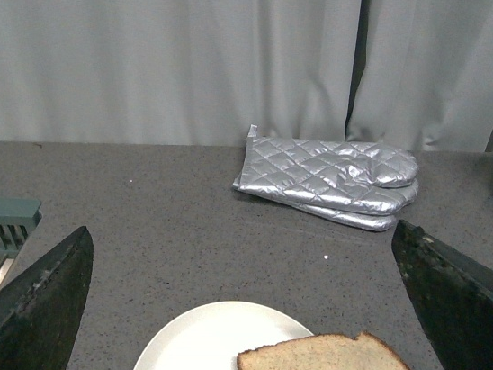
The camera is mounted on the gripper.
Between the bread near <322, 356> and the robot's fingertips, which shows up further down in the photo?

the bread near <322, 356>

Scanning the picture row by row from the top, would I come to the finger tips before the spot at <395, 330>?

yes

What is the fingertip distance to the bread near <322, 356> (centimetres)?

~26.4 centimetres

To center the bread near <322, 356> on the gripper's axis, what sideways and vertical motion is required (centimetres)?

9.1 centimetres to the right, 22.5 centimetres down

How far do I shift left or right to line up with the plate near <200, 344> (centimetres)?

1.4 centimetres to the left

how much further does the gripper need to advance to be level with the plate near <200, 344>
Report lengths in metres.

~0.133 metres

